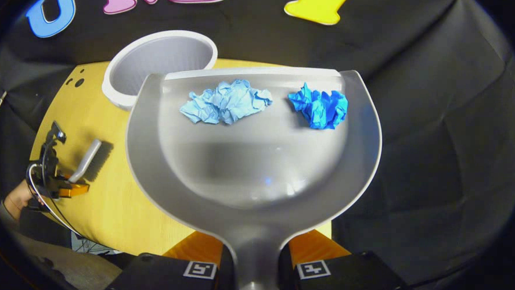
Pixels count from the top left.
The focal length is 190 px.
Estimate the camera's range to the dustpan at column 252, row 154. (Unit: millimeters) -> Approximately 154 mm.
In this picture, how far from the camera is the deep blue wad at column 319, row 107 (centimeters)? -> Approximately 14.7 cm.
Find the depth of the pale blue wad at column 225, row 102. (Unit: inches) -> Approximately 6.2 in.
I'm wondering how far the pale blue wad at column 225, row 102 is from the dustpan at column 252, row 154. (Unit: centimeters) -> Approximately 5.5 cm.
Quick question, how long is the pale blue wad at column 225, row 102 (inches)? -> Approximately 3.1 in.
